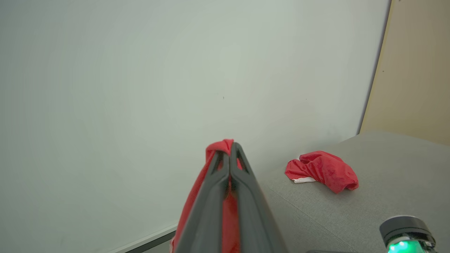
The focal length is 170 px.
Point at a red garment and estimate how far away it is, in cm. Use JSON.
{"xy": [319, 165], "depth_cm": 55.4}
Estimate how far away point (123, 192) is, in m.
0.596
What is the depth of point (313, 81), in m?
0.989
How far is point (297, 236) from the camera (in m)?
0.482
